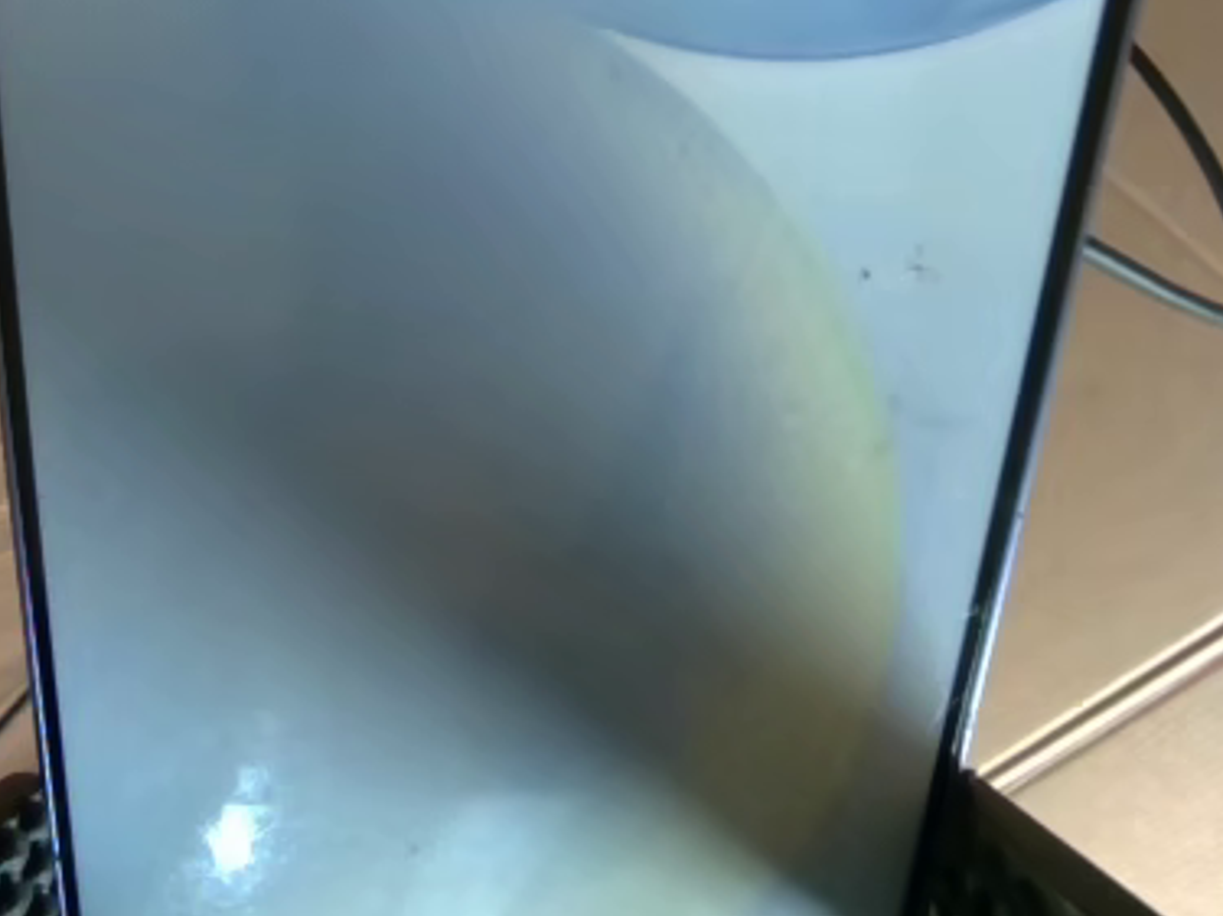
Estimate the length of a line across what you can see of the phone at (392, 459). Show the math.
Actual size ~ 7.3 cm
Endpoints: (11, 459), (1028, 459)
Size in pixels = 1028 - 11 = 1017 px
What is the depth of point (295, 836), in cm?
8.7
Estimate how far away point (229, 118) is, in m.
0.068
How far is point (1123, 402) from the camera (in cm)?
72.5
